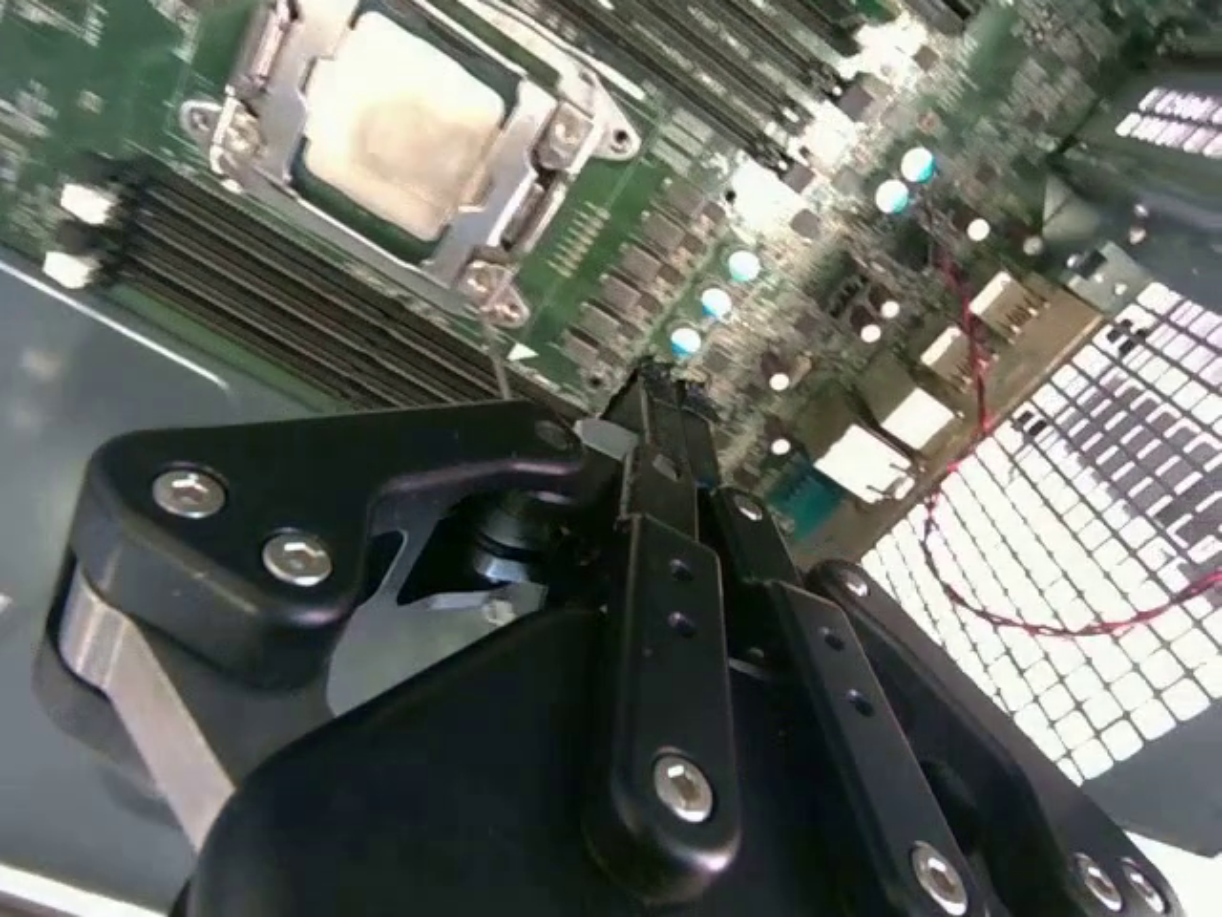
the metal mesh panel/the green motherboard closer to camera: The metal mesh panel.
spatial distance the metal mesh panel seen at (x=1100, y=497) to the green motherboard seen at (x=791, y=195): 10.4cm.
